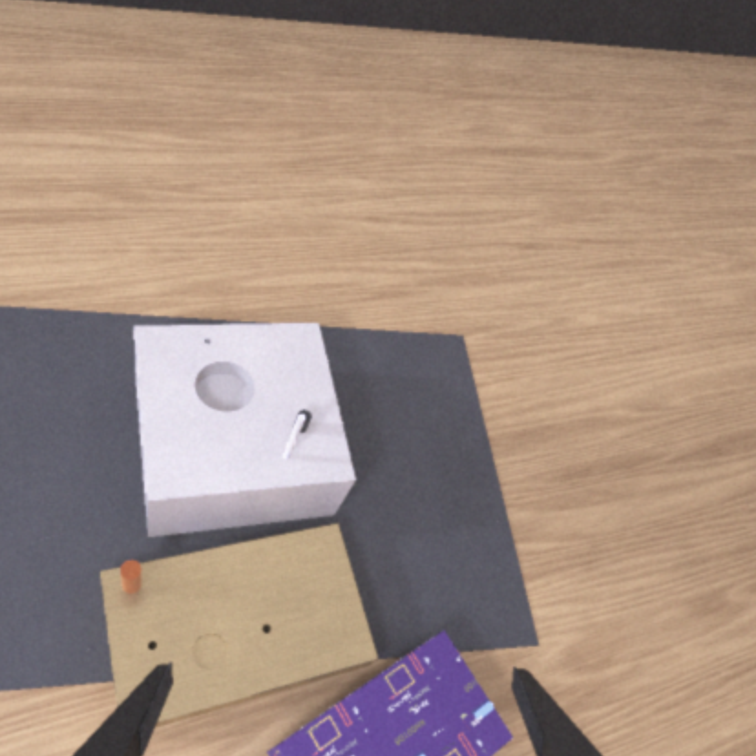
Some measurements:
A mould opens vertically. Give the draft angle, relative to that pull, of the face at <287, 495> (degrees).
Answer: 1 deg.
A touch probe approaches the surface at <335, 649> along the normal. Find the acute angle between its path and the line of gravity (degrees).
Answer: 0 deg.
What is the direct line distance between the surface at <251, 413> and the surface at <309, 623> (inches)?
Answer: 5.3 inches.
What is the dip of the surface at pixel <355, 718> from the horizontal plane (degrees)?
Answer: 0 deg.
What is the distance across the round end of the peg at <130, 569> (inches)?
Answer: 0.4 inches.
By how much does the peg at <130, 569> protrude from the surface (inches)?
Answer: 1.1 inches.
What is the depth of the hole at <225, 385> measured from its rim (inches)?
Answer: 0.6 inches.
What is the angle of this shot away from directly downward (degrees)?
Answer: 38 deg.
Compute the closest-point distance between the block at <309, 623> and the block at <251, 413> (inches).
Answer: 0.6 inches.
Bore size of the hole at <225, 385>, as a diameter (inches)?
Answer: 1.5 inches.
